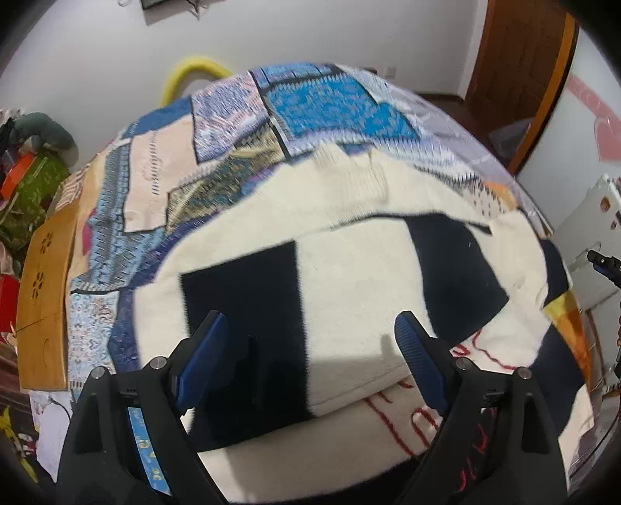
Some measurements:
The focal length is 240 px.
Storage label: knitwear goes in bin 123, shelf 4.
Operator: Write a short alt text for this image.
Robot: Gripper over a striped sweater on patchwork
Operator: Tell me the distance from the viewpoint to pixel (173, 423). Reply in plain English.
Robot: Pixel (173, 423) is at a depth of 4.3 centimeters.
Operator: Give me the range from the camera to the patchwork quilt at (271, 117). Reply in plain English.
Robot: Relative to the camera, the patchwork quilt at (271, 117) sits at a depth of 38.3 centimeters.
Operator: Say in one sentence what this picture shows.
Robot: A cream and dark striped sweater lies on a colourful patchwork cover, with two black and blue gripper fingers in front of it.
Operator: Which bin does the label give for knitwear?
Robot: Bin 123
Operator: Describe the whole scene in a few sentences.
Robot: A knitted sweater with wide cream and dark stripes is spread on a patchwork cover, over another light cloth with red markings. Two black gripper fingers with blue pads reach in from the bottom. Around them are a cardboard box and clutter on the left, a pale wall at the back, and a brown door at the upper right.
